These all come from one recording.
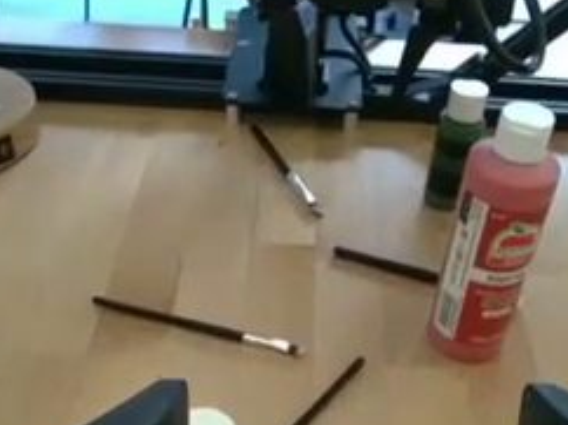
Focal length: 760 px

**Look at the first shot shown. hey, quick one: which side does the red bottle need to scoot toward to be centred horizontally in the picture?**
left

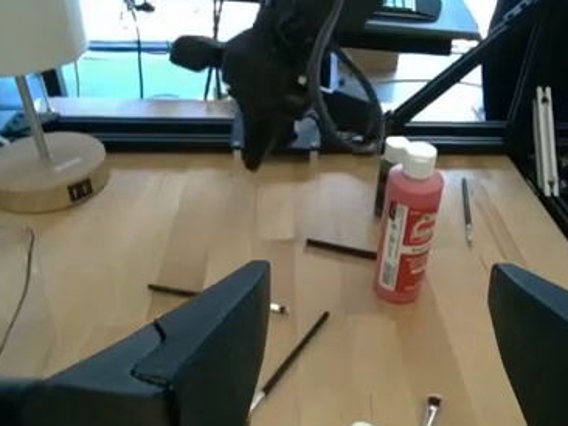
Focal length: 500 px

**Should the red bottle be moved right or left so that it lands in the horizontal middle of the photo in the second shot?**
left

